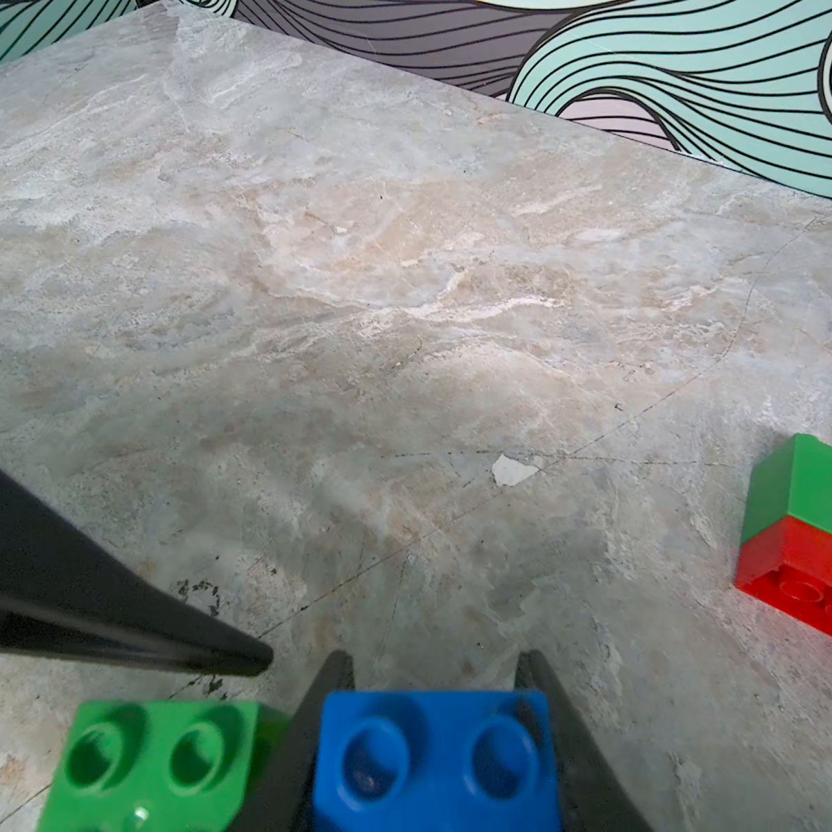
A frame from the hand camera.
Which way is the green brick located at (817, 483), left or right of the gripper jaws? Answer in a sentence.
From the hand's current position, the green brick located at (817, 483) is to the right.
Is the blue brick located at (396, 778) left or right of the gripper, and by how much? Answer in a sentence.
The arm's lateral step to align the jaws with the blue brick located at (396, 778) is 0.004 meters left.
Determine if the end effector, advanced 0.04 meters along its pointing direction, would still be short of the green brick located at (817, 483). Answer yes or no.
Yes.
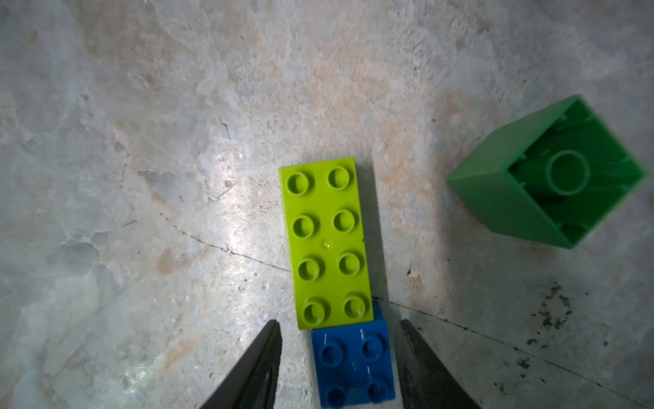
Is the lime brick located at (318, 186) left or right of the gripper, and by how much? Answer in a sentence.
The arm's lateral step to align the jaws with the lime brick located at (318, 186) is 0.007 meters left.
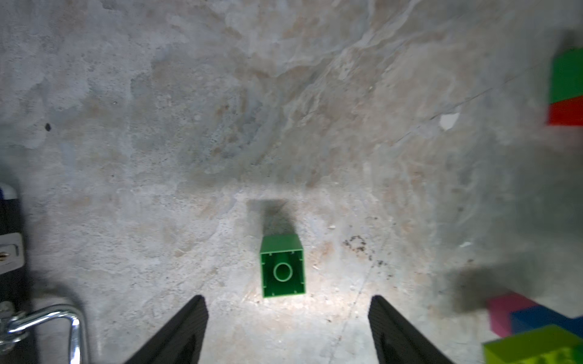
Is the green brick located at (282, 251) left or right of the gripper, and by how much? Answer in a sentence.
The arm's lateral step to align the jaws with the green brick located at (282, 251) is 0.004 meters left.
